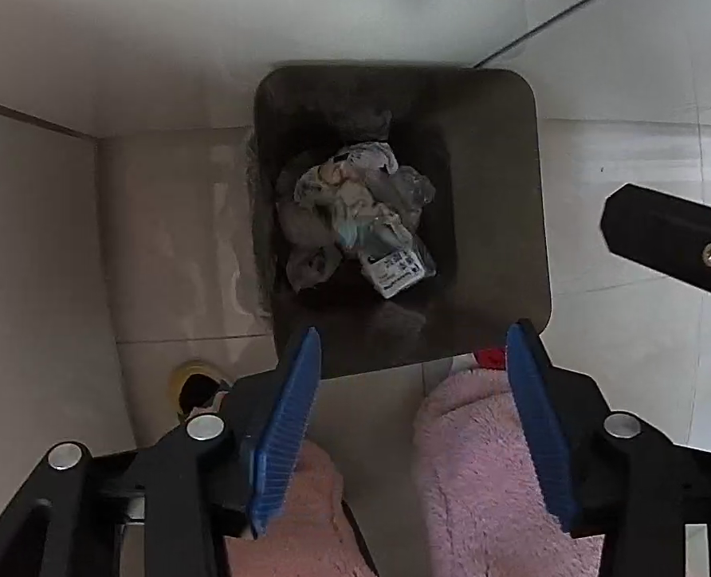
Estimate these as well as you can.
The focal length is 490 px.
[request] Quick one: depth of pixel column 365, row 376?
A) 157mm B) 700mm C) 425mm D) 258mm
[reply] B)
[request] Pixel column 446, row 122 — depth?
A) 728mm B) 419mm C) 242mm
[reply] B)
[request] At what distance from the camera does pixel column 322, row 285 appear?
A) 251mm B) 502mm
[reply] B)
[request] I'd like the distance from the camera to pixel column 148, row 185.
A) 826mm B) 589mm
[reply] B)
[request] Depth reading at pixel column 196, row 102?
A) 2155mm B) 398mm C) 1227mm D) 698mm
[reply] B)
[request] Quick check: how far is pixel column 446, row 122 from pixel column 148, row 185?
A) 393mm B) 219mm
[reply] A)
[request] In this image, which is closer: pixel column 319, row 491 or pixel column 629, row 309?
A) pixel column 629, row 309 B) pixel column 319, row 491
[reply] B)
